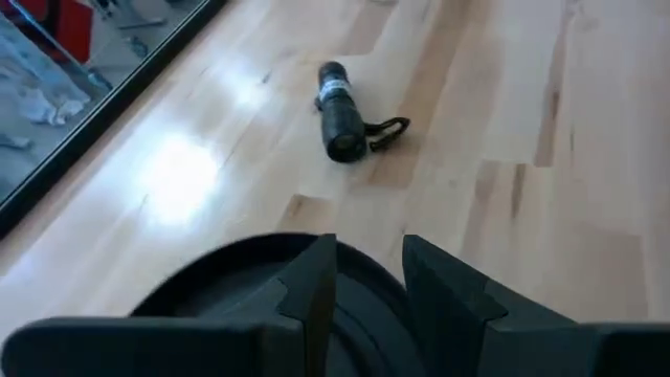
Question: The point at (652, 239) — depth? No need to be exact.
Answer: Roughly 7 inches from the viewpoint.

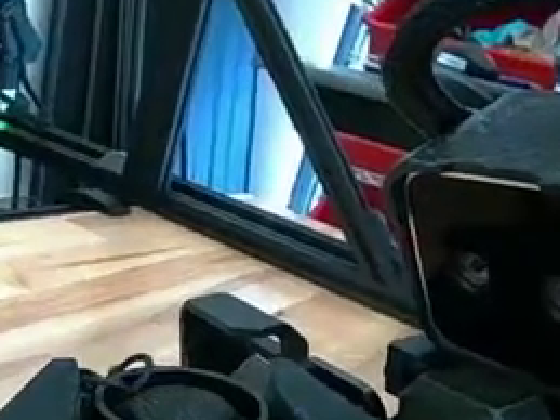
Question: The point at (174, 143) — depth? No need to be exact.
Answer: Roughly 23 inches from the viewpoint.

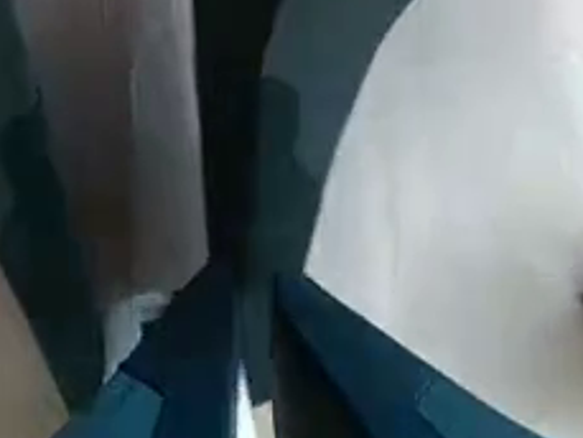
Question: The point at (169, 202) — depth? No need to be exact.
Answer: Roughly 5 inches from the viewpoint.

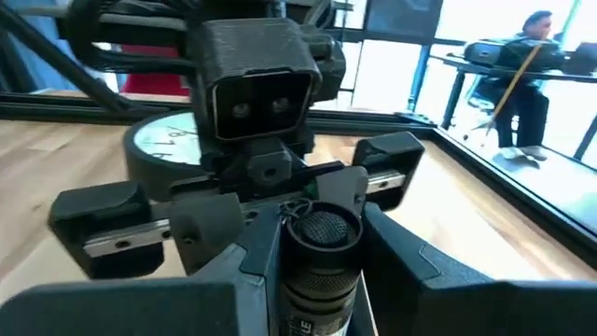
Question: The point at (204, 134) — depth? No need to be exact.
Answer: Roughly 5 inches from the viewpoint.

